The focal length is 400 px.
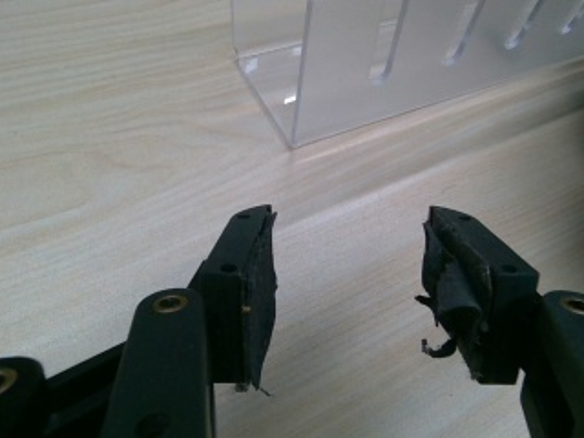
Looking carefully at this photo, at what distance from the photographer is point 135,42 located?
20.6cm

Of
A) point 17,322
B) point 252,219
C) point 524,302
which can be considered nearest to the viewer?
point 524,302

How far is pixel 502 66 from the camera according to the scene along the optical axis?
19.5cm

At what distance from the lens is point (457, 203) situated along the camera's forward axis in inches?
6.70

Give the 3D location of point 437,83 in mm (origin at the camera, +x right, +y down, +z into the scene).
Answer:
(68, -64, 182)

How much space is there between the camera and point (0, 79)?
7.30 inches

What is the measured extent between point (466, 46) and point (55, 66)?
188mm

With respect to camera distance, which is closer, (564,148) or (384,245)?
(384,245)

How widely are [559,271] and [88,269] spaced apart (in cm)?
18.2

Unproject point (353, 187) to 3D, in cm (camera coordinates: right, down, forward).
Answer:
(2.7, -1.4, 17.0)

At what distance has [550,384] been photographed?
0.062m

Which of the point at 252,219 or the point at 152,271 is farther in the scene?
the point at 152,271

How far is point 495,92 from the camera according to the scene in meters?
0.210

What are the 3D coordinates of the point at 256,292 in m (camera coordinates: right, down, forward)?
(-0.007, 0.015, 0.081)

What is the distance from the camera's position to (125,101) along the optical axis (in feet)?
0.606

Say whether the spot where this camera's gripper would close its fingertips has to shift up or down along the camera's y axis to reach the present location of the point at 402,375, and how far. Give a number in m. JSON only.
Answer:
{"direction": "down", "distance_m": 0.045}

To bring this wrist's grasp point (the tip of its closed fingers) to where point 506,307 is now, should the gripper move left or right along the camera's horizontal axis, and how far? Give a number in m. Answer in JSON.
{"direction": "right", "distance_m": 0.022}

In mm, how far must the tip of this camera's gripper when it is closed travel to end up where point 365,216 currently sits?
53

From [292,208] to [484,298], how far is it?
0.098 meters

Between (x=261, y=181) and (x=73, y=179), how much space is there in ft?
0.241

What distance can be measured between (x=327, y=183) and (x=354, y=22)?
6.4 cm

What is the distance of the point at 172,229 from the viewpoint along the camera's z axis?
154 millimetres

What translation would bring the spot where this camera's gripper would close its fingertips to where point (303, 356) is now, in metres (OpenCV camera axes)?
(-0.013, 0.039, 0.020)

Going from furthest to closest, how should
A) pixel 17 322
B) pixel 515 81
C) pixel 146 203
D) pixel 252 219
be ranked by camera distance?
pixel 515 81 → pixel 146 203 → pixel 17 322 → pixel 252 219

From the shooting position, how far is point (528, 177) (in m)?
0.181

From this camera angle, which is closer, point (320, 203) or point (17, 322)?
point (17, 322)

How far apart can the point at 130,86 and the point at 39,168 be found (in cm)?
5.6
